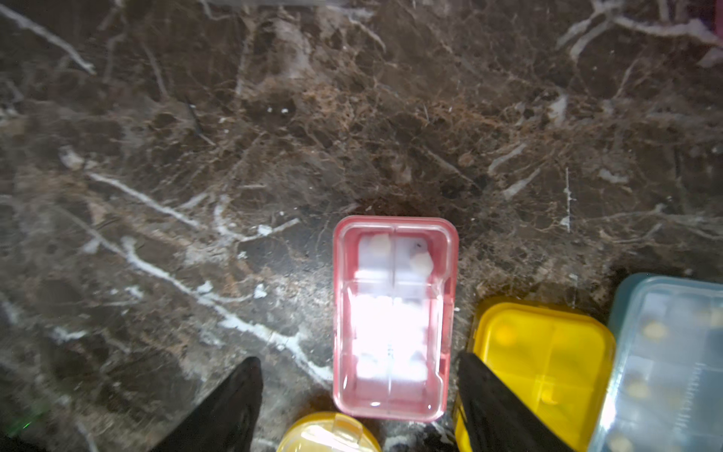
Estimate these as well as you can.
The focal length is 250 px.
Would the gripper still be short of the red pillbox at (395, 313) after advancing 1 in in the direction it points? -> Yes
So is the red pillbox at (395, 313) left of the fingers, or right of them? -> Right
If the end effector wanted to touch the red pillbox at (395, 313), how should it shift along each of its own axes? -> Right 0.8 in, down 0.9 in, forward 1.9 in
